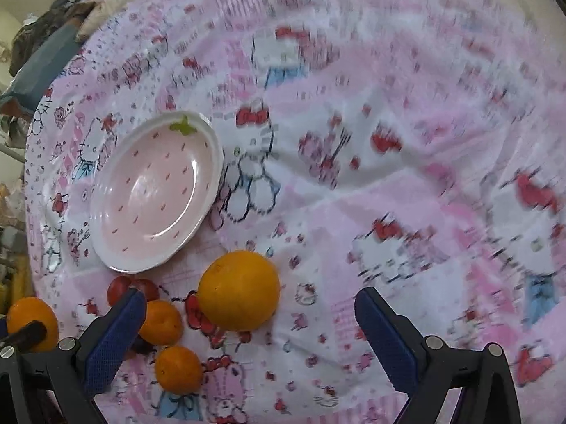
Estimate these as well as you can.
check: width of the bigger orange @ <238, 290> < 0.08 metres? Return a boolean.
true
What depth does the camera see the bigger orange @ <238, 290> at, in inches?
It's about 6.4 inches away.
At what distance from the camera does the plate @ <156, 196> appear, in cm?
The depth is 27.9 centimetres.
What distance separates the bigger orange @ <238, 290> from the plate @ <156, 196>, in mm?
Around 171 millimetres.
